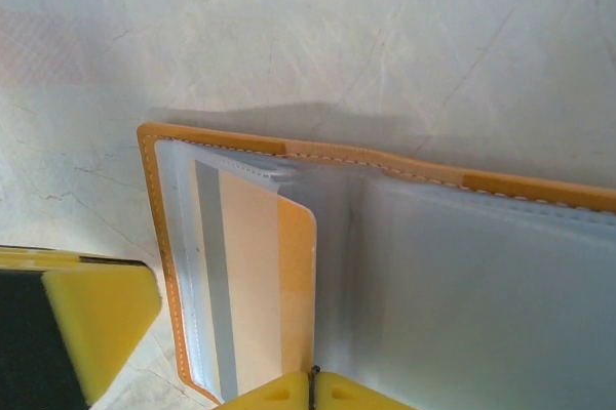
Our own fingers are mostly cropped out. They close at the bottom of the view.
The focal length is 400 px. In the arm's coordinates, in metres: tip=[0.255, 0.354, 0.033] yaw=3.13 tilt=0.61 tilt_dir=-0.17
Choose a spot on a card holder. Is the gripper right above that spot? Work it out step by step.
Card holder: pixel (474, 303)
Where the gripper would land: (344, 361)
Error right in the picture ≈ 0.029 m
Error up in the picture ≈ 0.025 m
Picture right, in the arm's axes = (cos(yaw), sin(yaw)) = (cos(3.13), sin(3.13)) = (-1.000, 0.012)
Picture up, in the arm's axes = (-sin(yaw), cos(yaw)) = (-0.012, -1.000)
Move = error right * picture right + error up * picture up = 0.029 * (-1.000, 0.012) + 0.025 * (-0.012, -1.000) = (-0.029, -0.025) m
New position = tip + move = (0.255, 0.354) + (-0.029, -0.025) = (0.226, 0.329) m
Distance to move = sqrt((-0.029)^2 + (-0.025)^2) = 0.038 m
Lined up (within 0.02 m)? 0.038 >= 0.02, so no
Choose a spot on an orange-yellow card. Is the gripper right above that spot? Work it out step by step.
Orange-yellow card: pixel (254, 283)
Where the gripper would land: (344, 361)
Error right in the picture ≈ -0.023 m
Error up in the picture ≈ 0.019 m
Picture right, in the arm's axes = (cos(yaw), sin(yaw)) = (cos(3.13), sin(3.13)) = (-1.000, 0.012)
Picture up, in the arm's axes = (-sin(yaw), cos(yaw)) = (-0.012, -1.000)
Move = error right * picture right + error up * picture up = -0.023 * (-1.000, 0.012) + 0.019 * (-0.012, -1.000) = (0.023, -0.019) m
New position = tip + move = (0.255, 0.354) + (0.023, -0.019) = (0.278, 0.335) m
Distance to move = sqrt(0.023^2 + (-0.019)^2) = 0.030 m
Lined up (within 0.02 m)? 0.030 >= 0.02, so no
